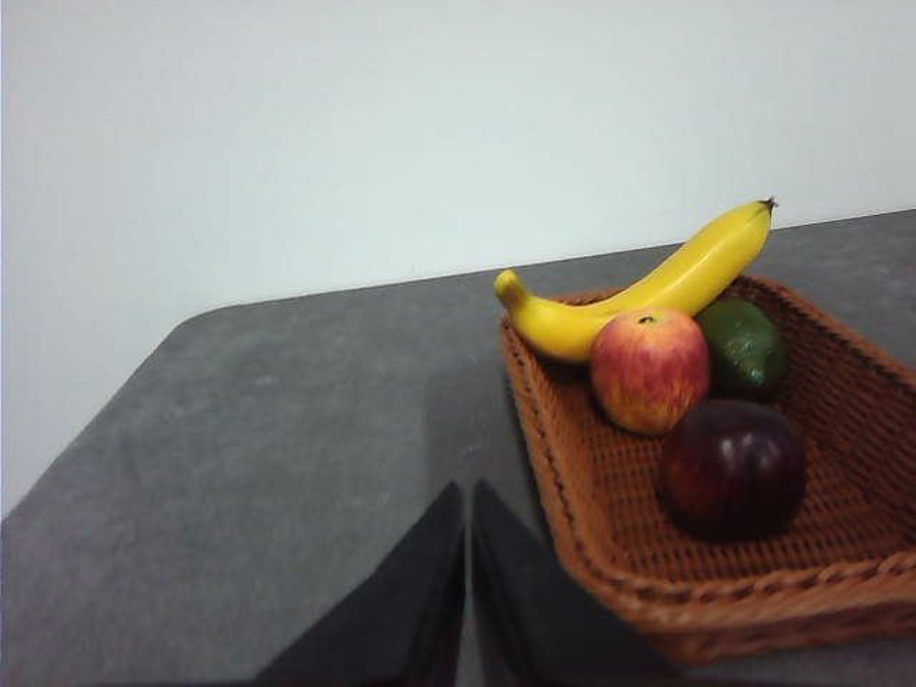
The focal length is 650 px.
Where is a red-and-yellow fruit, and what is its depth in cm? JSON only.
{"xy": [651, 369], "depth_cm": 36.0}
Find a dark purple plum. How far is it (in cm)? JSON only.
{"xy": [730, 467], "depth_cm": 28.5}
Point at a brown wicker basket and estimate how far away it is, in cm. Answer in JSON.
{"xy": [859, 388], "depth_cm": 34.5}
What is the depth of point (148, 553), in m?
0.36
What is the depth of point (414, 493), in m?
0.39
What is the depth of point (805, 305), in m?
0.41
